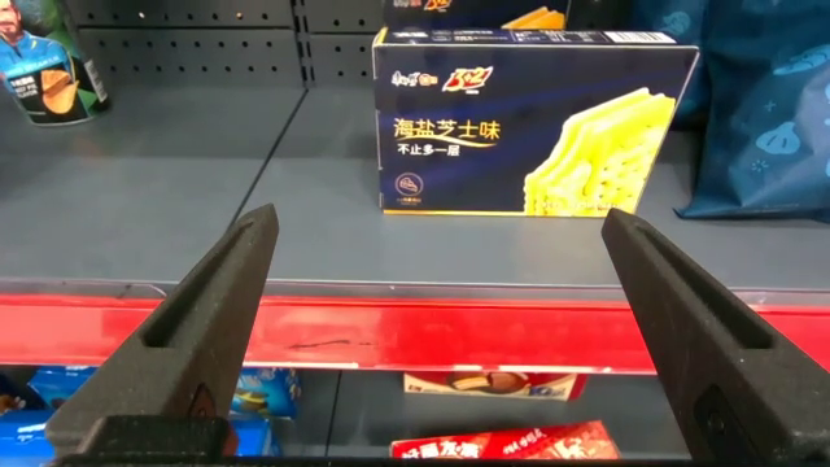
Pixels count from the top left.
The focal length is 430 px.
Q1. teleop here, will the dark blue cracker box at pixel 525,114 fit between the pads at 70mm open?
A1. no

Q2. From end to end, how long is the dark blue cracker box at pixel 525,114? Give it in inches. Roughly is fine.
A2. 6in

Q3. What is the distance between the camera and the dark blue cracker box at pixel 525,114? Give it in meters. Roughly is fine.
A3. 0.23m

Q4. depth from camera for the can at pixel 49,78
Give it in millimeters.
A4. 367mm

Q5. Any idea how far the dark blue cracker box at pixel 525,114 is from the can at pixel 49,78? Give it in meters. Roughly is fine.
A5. 0.41m

